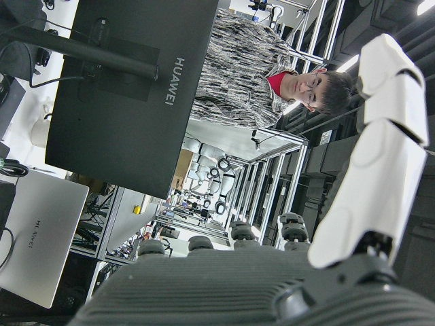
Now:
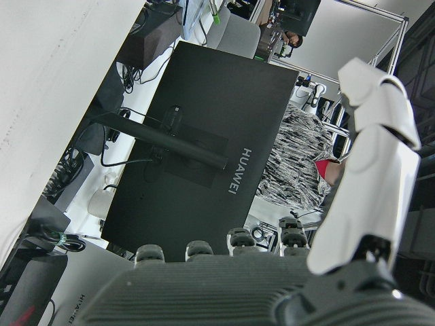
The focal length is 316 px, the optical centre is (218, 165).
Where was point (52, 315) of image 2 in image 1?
[11, 244]
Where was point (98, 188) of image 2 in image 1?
[38, 118]
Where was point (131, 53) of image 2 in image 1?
out of view
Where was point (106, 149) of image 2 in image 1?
[37, 73]
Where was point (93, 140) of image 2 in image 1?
[18, 63]
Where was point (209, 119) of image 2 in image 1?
[137, 30]
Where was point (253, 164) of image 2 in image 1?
[188, 73]
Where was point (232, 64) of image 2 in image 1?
out of view
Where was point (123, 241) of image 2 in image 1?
[67, 166]
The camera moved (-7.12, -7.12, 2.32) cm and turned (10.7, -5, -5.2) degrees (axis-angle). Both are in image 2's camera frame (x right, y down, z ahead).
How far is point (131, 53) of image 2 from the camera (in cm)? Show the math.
Same point in image 1: out of view, so can't triangulate
Depth ≈ 69.3 cm
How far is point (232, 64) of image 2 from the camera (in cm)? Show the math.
Same point in image 1: out of view, so can't triangulate
Depth ≈ 75.6 cm
